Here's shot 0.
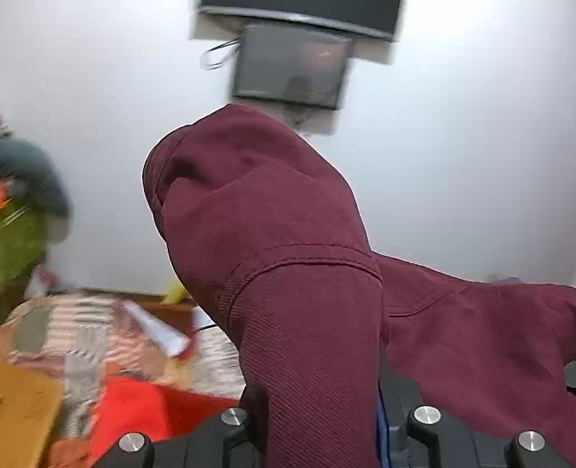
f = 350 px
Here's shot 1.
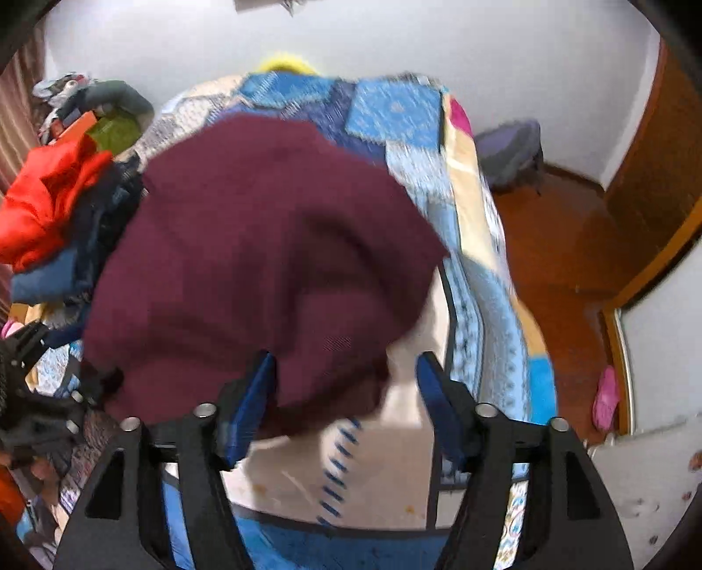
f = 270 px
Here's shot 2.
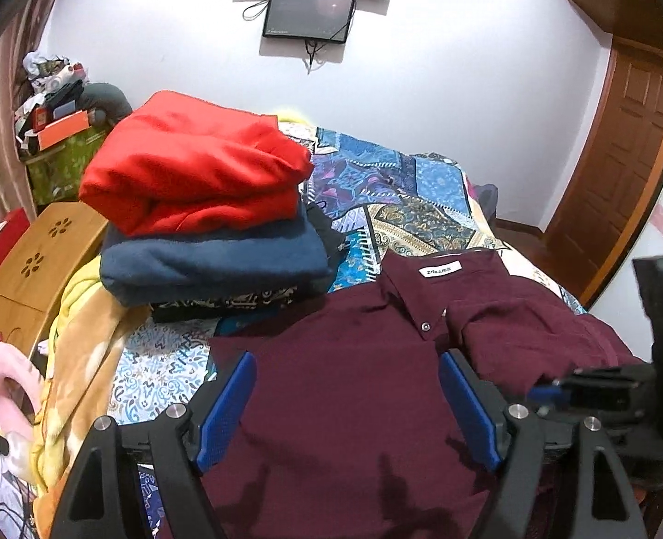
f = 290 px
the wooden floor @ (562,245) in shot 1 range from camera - 0.94 meters
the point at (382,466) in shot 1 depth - 0.13 meters
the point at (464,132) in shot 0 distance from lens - 1.30 meters
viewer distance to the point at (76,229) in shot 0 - 1.32 meters
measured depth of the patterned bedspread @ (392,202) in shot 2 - 0.48 meters
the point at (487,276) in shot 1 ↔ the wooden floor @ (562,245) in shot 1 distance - 1.15 meters
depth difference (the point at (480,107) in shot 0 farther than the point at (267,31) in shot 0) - 0.22 meters
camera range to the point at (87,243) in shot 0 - 1.35 meters
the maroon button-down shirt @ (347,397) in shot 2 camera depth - 0.22 meters
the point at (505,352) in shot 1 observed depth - 0.18 meters
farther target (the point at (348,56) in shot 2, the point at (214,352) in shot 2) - the point at (348,56) in shot 2
